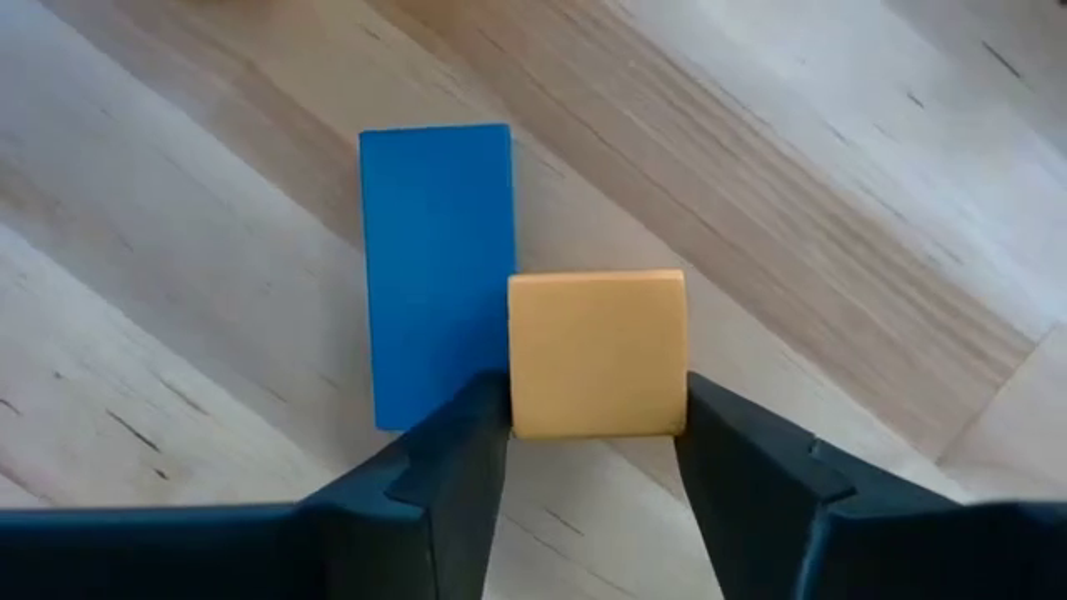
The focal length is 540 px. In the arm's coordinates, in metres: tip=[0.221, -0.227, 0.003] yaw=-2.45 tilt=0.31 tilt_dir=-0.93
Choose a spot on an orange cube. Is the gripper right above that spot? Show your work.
Orange cube: at (596, 354)
Spot straight below the gripper: (596, 392)
Gap right in the picture ≈ -0.002 m
Gap up in the picture ≈ 0.010 m
Picture right, in the arm's axes = (cos(yaw), sin(yaw)) = (cos(-2.45), sin(-2.45)) = (-0.770, -0.638)
Picture up, in the arm's axes = (-sin(yaw), cos(yaw)) = (0.638, -0.770)
Move = gap right × picture right + gap up × picture up = -0.002 × (-0.770, -0.638) + 0.010 × (0.638, -0.770) = (0.008, -0.006) m
New position = tip + move = (0.221, -0.227) + (0.008, -0.006) = (0.229, -0.233) m
Distance to move = √(0.008² + (-0.006)²) = 0.010 m
Lined up (within 0.02 m)? 0.010 < 0.02, so yes
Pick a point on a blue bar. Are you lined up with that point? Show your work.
Blue bar: at (437, 272)
Spot straight below the gripper: (596, 392)
Gap right in the picture ≈ -0.031 m
Gap up in the picture ≈ 0.024 m
Picture right, in the arm's axes = (cos(yaw), sin(yaw)) = (cos(-2.45), sin(-2.45)) = (-0.770, -0.638)
Picture up, in the arm's axes = (-sin(yaw), cos(yaw)) = (0.638, -0.770)
Move = gap right × picture right + gap up × picture up = -0.031 × (-0.770, -0.638) + 0.024 × (0.638, -0.770) = (0.039, 0.001) m
New position = tip + move = (0.221, -0.227) + (0.039, 0.001) = (0.260, -0.226) m
Distance to move = √(0.039² + 0.001²) = 0.039 m
Lined up (within 0.02 m)? 0.039 ≥ 0.02, so no
